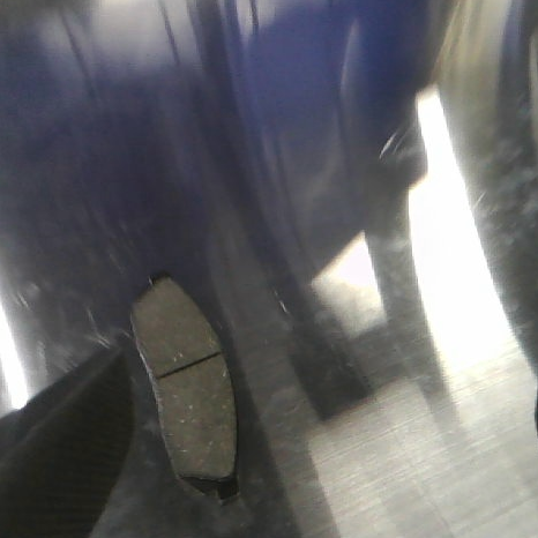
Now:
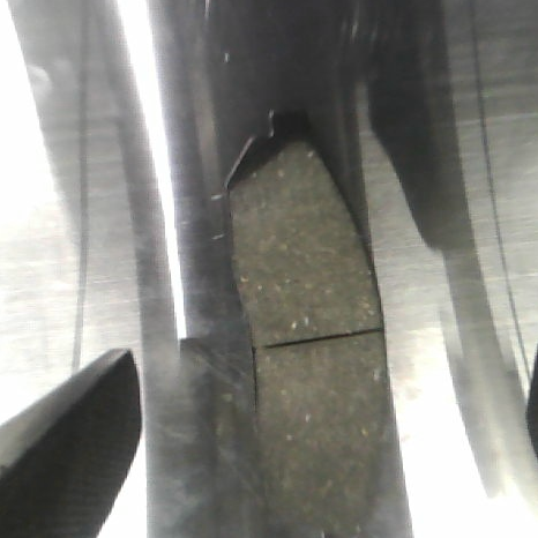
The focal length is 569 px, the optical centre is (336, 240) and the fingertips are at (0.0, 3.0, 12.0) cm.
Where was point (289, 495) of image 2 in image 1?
[188, 457]
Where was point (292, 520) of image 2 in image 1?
[192, 472]
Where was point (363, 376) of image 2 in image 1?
[217, 376]
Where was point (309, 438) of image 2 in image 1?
[194, 418]
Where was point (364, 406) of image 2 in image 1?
[221, 392]
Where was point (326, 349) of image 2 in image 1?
[194, 367]
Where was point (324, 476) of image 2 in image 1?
[207, 439]
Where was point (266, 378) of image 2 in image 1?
[164, 390]
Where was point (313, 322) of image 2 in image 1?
[185, 355]
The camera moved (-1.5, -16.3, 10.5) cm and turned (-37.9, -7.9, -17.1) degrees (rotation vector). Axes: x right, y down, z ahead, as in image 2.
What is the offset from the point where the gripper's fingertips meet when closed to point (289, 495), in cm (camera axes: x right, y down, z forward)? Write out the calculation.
Match in image 1: (188, 457)
Lens distortion: small
Corrected for the turn = (188, 457) rotated by (37.9, 7.9, 17.1) degrees = (273, 30)
Disparity in y = 30 - 495 = -465 px
Pixels from centre = 30 - 240 = -210 px
Depth = (focal length × move down - pixels from centre × move ahead) / disparity = (569 × (-16.3) - (-210) × 10.5) / (-465) = (-9274.7 - (-2205)) / (-465) = -7069.7 / (-465) = 15.2 cm
Right of the camera = (x - centre x) × depth / focal length = (289 - 336) × 15.2 / 569 = -1.3 cm
Down from the camera = (y - centre y) × depth / focal length = (495 - 240) × 15.2 / 569 = 6.8 cm
From the fingertips = (right, down, depth) - fingertips = (-1.3, 6.8, 15.2) - (0.0, 3.0, 12.0) = (-1.3, 3.8, 3.2) cm
Between the fingers? no
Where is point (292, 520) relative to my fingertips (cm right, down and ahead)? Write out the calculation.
Match in image 1: (192, 472)
Lens distortion: small
Corrected for the turn = (192, 472) rotated by (37.9, 7.9, 17.1) degrees = (274, 45)
Disparity in y = 45 - 520 = -475 px
Pixels from centre = 45 - 240 = -195 px
Depth = (focal length × move down - pixels from centre × move ahead) / disparity = (569 × (-16.3) - (-195) × 10.5) / (-475) = (-9274.7 - (-2047.5)) / (-475) = -7227.2 / (-475) = 15.2 cm
Right of the camera = (x - centre x) × depth / focal length = (292 - 336) × 15.2 / 569 = -1.2 cm
Down from the camera = (y - centre y) × depth / focal length = (520 - 240) × 15.2 / 569 = 7.5 cm
From the fingertips = (right, down, depth) - fingertips = (-1.2, 7.5, 15.2) - (0.0, 3.0, 12.0) = (-1.2, 4.5, 3.2) cm
Between the fingers? no
